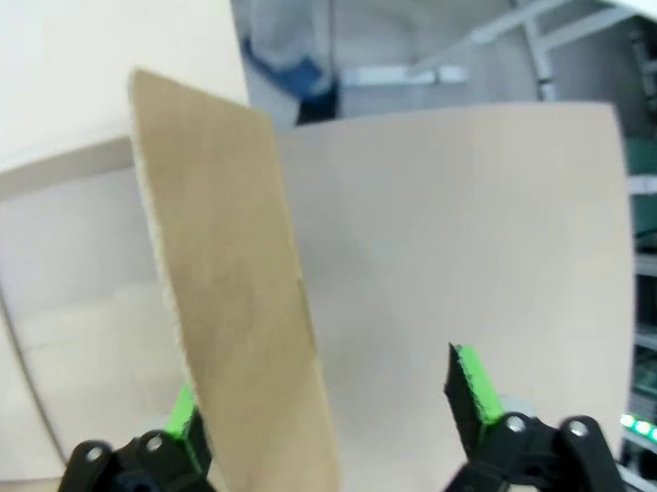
Along the camera's viewing axis, the point at (130, 301) is 299 mm out.
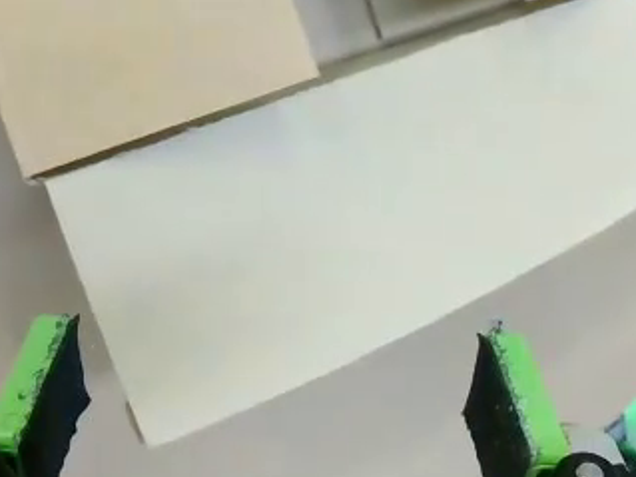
Along the camera's viewing axis, the point at (631, 396) is 602 mm out.
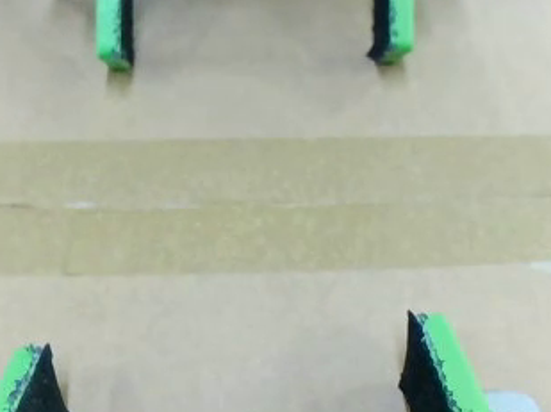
Along the camera's viewing axis, the point at (261, 207) is 192 mm out.
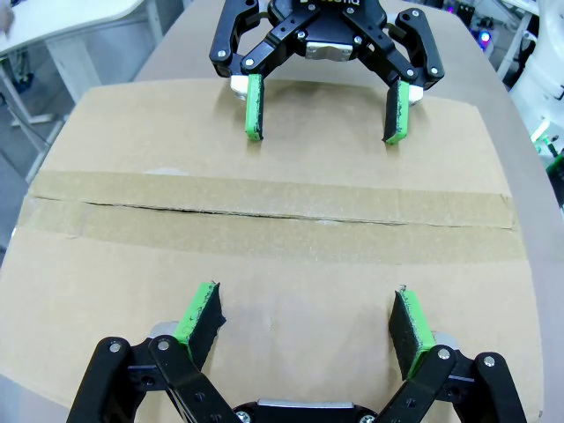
Along the camera's viewing axis, the point at (298, 29) is 197 mm out.
